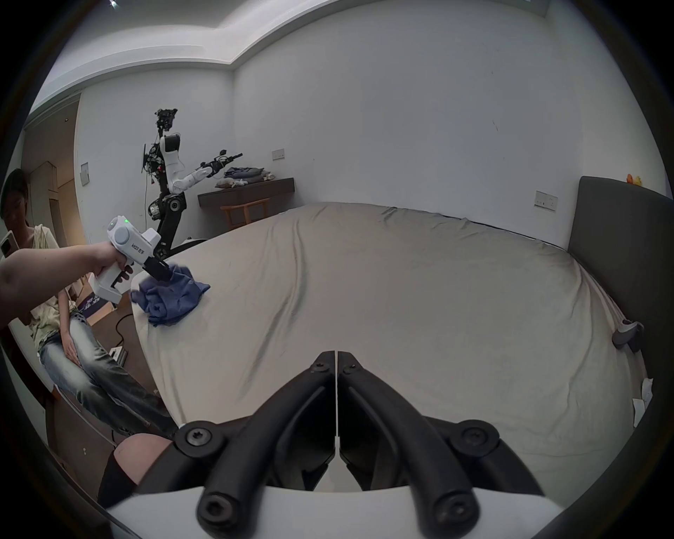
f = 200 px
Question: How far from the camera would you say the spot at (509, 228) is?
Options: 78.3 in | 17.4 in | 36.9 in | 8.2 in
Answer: 36.9 in

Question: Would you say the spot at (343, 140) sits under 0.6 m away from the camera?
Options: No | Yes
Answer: No

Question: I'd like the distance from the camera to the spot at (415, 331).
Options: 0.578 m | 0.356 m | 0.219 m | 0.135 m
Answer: 0.356 m

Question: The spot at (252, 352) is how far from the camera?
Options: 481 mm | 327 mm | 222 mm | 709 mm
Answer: 327 mm

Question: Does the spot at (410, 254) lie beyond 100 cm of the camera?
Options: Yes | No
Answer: No

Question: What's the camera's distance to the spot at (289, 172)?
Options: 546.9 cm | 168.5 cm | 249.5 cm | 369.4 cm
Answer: 168.5 cm

